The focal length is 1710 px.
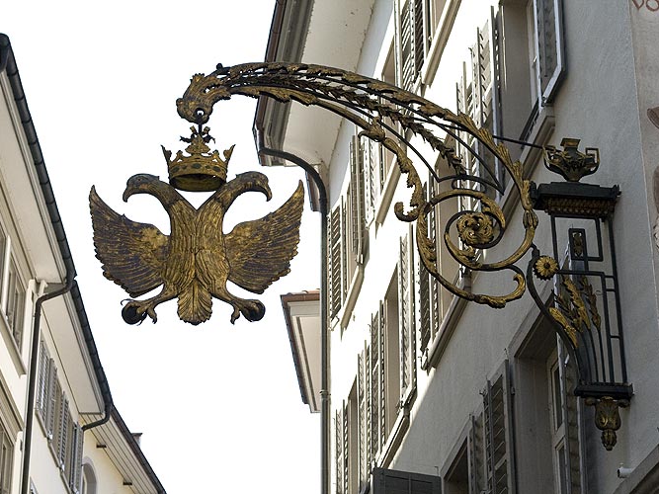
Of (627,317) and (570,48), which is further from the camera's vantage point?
(570,48)

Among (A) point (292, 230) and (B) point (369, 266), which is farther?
(B) point (369, 266)

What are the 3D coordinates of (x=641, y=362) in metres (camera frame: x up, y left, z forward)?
(-0.53, -1.44, 7.87)

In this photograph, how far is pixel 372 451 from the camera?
1825cm

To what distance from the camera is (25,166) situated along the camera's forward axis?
2063 centimetres

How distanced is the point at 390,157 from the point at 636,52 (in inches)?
415

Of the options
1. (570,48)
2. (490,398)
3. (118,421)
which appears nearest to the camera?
(570,48)

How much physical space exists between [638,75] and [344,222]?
14248 mm

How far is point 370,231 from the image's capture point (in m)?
19.7

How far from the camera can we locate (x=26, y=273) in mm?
23708

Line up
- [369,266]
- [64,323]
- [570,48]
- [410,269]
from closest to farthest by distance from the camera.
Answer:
1. [570,48]
2. [410,269]
3. [369,266]
4. [64,323]

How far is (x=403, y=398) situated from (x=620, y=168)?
25.5 feet

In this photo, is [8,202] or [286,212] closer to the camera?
[286,212]

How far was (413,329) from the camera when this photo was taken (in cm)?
1579

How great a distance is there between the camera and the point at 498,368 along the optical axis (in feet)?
37.9

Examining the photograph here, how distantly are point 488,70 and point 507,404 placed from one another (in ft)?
8.91

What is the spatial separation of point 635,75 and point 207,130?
2102mm

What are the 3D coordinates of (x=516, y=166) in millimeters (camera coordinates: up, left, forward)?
(386, -896, 8191)

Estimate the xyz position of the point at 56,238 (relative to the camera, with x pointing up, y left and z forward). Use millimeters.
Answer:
(114, 3703, 23222)

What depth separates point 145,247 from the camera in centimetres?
786

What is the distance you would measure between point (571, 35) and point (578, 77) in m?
0.37

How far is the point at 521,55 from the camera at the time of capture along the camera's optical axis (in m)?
11.8

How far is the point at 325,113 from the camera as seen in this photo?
74.4 feet
